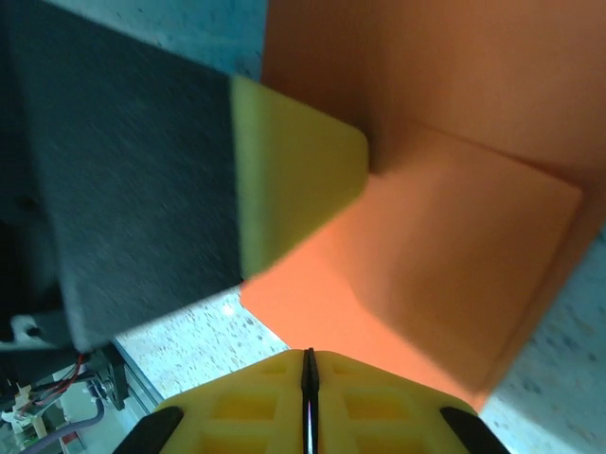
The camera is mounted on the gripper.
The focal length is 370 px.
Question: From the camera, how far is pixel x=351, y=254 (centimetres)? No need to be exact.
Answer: 11 centimetres

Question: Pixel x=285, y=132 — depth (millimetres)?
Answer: 65 millimetres

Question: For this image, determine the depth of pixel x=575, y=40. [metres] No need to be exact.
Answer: 0.06 metres

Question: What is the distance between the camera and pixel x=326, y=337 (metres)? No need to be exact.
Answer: 0.13 metres

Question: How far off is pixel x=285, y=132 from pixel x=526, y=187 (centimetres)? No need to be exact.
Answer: 5 centimetres

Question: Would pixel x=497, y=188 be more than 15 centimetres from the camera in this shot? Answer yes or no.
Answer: No

